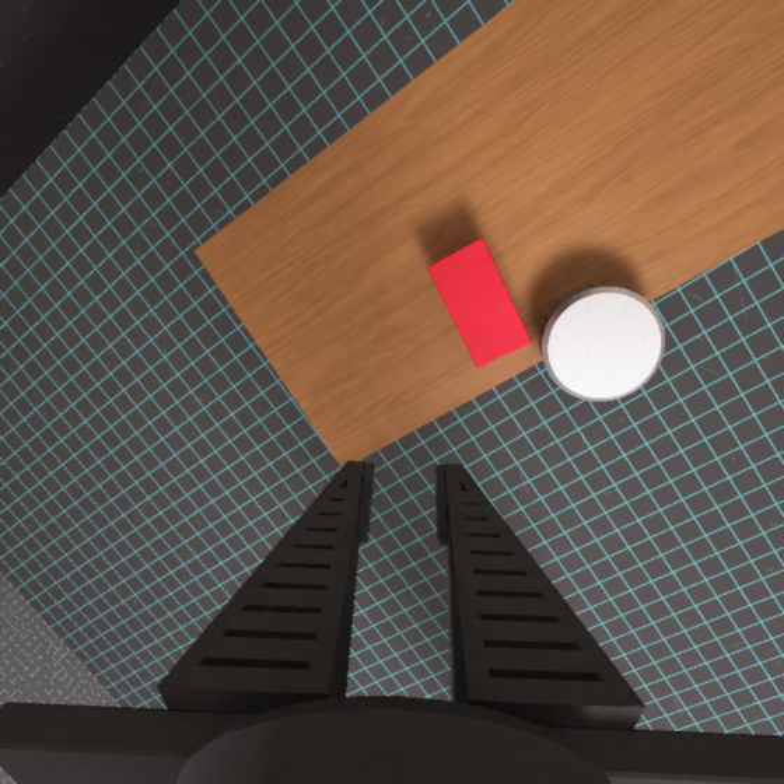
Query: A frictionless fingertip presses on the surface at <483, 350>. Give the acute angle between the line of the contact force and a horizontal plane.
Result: 90°.
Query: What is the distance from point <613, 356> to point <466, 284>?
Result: 11.8 cm.
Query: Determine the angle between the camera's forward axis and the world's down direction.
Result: 20°.
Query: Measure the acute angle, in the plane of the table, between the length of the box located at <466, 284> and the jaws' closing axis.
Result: 61°.
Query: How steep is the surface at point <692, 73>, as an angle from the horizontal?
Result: 0°.
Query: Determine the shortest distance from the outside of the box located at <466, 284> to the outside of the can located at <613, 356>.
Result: 0.7 cm.
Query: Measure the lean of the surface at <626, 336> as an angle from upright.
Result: 90°.
